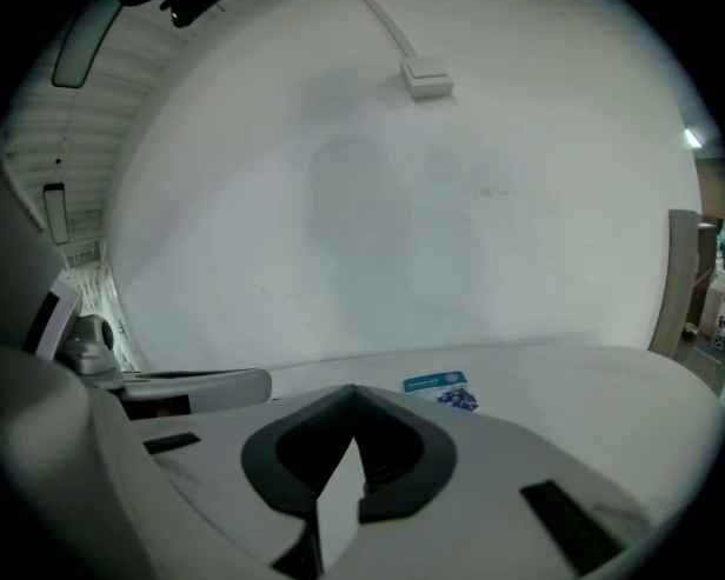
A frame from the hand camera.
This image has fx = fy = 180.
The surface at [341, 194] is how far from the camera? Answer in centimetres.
33.3 centimetres.
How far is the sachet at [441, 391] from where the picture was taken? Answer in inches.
10.4 inches.
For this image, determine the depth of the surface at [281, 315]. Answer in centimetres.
44.1 centimetres.
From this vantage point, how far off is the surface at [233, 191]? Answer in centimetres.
36.8 centimetres.
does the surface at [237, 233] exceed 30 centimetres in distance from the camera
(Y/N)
Y.
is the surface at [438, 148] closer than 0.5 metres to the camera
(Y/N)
Y.
